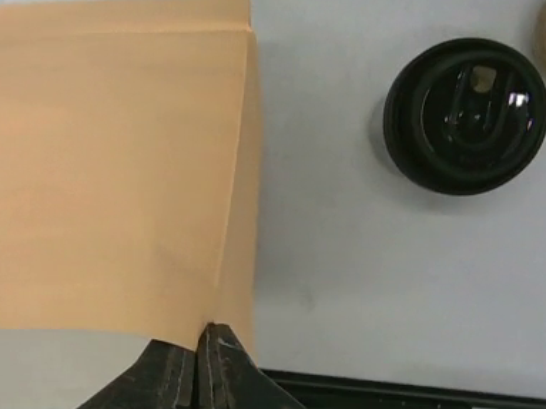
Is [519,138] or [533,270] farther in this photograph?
[533,270]

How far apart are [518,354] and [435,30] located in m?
0.25

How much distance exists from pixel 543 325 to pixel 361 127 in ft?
0.68

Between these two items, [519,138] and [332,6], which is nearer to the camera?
[519,138]

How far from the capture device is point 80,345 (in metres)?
0.39

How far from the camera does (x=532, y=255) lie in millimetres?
446

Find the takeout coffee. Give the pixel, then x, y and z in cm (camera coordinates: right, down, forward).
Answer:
[465, 116], at (10.4, -4.8, 32.4)

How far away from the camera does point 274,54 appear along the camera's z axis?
0.42 meters

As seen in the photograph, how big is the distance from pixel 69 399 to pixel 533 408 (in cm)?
35.7

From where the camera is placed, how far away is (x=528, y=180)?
442mm

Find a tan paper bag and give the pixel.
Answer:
(30,183)

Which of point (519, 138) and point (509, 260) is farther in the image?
point (509, 260)

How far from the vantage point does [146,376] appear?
0.309 ft

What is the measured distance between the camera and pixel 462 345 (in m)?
0.44

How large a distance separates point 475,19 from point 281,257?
22.0 cm

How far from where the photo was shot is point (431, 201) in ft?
1.43

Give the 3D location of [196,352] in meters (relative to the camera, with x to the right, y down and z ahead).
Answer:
(-0.017, 0.032, 0.119)

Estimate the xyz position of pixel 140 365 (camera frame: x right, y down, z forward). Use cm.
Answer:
(-2.5, 3.0, 10.1)

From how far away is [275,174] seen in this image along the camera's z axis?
42.0 cm
